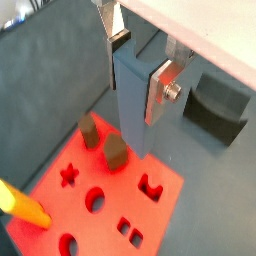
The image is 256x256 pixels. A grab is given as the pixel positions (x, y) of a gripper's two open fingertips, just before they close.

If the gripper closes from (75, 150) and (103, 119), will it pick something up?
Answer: Yes

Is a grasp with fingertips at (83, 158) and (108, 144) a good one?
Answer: No

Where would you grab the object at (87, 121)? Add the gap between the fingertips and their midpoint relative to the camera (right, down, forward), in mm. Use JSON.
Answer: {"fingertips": [[78, 141], [101, 127]], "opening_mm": 51, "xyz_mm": [-70, 8, 318]}

